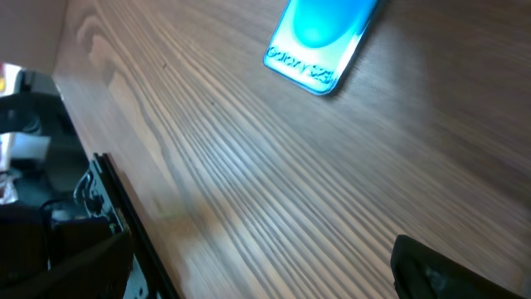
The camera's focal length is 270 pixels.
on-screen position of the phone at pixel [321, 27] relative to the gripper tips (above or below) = above
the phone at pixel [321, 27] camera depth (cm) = 19.0
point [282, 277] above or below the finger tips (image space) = below
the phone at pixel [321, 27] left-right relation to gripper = right
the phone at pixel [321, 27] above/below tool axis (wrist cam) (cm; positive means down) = -7.0
